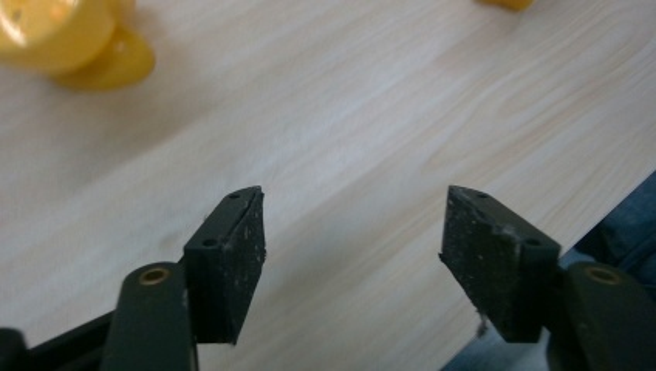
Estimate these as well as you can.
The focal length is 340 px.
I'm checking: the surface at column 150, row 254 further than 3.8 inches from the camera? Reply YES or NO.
YES
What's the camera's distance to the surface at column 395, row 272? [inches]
5.7 inches
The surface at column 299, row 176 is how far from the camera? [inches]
5.9 inches
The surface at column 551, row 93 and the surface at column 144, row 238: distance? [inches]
8.4 inches
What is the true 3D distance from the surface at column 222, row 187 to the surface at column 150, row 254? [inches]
1.5 inches
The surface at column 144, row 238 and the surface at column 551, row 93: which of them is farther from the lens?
The surface at column 551, row 93
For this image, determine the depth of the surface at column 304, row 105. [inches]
6.4 inches
